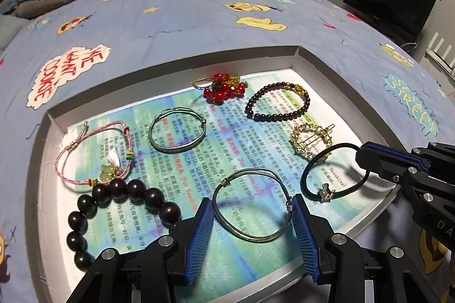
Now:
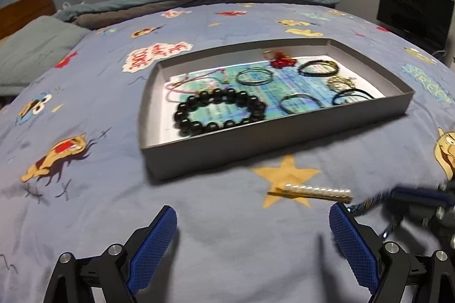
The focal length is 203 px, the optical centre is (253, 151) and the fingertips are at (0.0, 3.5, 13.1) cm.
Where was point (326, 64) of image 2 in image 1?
[290, 90]
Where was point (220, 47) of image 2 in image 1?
[133, 72]
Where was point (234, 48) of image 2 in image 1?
[153, 72]
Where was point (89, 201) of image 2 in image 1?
out of view
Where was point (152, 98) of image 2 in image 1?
[41, 189]
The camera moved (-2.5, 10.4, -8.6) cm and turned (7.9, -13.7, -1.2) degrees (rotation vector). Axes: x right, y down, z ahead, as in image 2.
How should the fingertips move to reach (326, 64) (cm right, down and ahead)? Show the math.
In image 1: (290, 90)
Lens distortion: too large to triangulate
Depth ≈ 29.3 cm
Right of the camera ≈ 11.9 cm
Down from the camera ≈ -14.1 cm
From the fingertips = (right, down, depth) − fingertips = (11.9, -14.1, 29.3) − (0.0, 3.5, 13.1) = (11.9, -17.6, 16.2) cm
Between the fingers? no
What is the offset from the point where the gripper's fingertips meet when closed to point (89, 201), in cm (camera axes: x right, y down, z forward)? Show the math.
In image 1: out of view, so can't triangulate
Depth ≈ 11.9 cm
Right of the camera ≈ -13.1 cm
Down from the camera ≈ 4.0 cm
From the fingertips = (right, down, depth) − fingertips = (-13.1, 4.0, 11.9) − (0.0, 3.5, 13.1) = (-13.1, 0.5, -1.2) cm
Between the fingers? no
